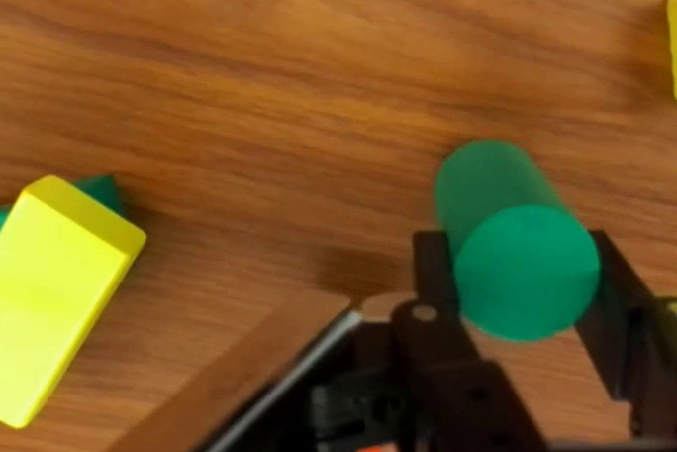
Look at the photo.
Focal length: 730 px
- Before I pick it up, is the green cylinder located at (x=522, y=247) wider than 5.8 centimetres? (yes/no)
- no
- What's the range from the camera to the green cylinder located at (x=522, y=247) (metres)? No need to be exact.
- 0.15 metres
